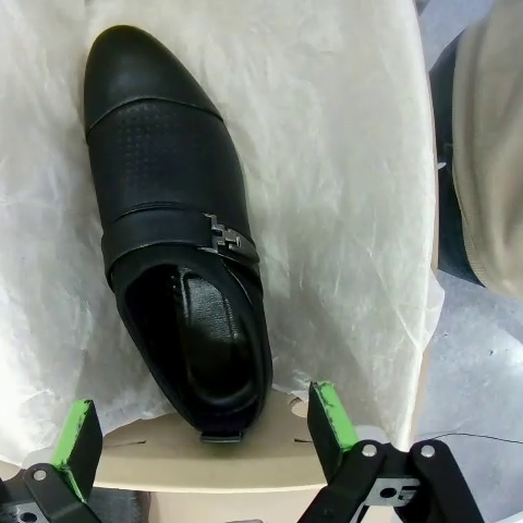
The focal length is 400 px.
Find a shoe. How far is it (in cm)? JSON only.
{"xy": [173, 219], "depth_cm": 19.3}
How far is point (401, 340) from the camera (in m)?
0.171
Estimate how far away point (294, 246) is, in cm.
27.9
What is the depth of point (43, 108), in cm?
20.0
